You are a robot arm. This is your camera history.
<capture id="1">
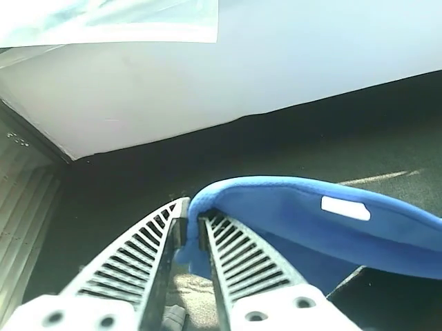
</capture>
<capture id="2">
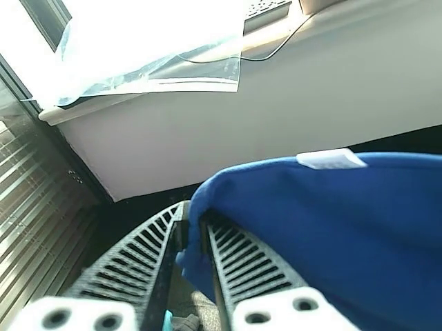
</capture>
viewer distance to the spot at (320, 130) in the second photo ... 618 millimetres
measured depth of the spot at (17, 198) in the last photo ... 590 millimetres
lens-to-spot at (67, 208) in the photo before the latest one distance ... 620 millimetres
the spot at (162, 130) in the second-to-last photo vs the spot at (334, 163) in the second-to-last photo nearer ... the spot at (334, 163) in the second-to-last photo
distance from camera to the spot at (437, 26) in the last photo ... 473 millimetres
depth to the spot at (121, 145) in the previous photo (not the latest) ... 671 millimetres
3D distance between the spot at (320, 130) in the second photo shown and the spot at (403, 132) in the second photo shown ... 156 millimetres
